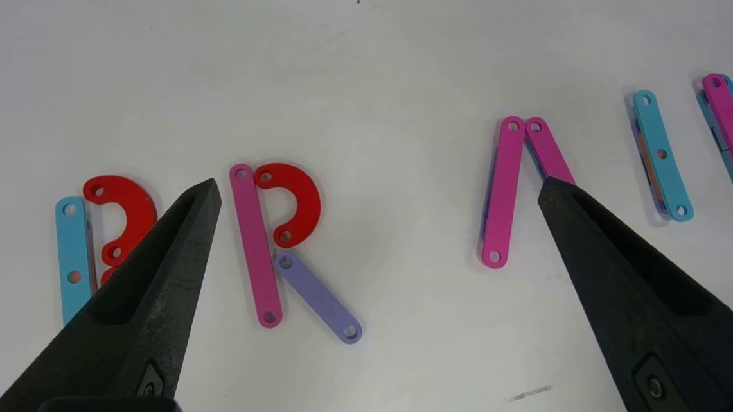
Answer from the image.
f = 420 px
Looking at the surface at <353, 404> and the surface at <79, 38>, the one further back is the surface at <79, 38>.
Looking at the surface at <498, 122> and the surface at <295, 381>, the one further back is the surface at <498, 122>.
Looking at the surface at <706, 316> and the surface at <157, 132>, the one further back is the surface at <157, 132>.
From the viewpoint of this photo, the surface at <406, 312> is 322 millimeters away.
